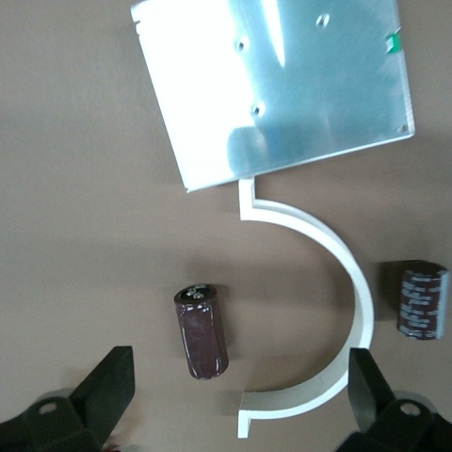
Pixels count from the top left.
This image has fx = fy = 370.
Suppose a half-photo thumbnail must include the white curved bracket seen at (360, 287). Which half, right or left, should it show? right
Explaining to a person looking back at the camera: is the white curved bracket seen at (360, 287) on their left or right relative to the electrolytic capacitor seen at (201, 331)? left
